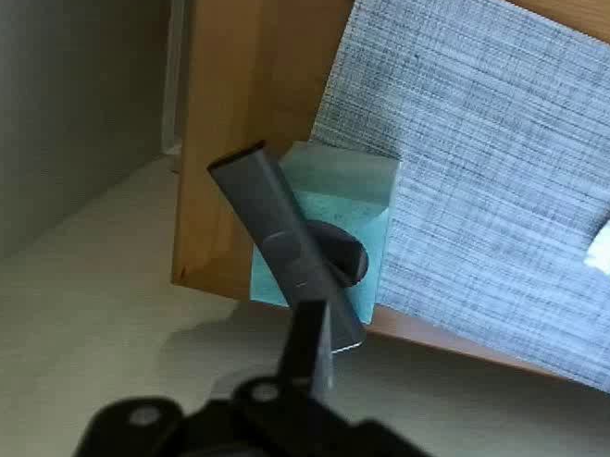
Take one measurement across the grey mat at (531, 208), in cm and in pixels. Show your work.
Actual size: about 33.2 cm
Opposite edges: (475, 342), (601, 43)
Size in pixels = sqrt((601 - 475)^2 + (342 - 43)^2) = 324 px
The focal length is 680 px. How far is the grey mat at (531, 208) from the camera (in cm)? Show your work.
Distance = focal length * actual size / size in pixels = 680 * 33.2 / 324 = 69.7 cm
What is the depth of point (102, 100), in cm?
101.6
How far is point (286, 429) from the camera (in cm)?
10.5
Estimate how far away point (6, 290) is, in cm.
82.6
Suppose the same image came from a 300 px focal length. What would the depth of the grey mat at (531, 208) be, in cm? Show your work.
Distance = focal length * actual size / size in pixels = 300 * 33.2 / 324 = 30.7 cm
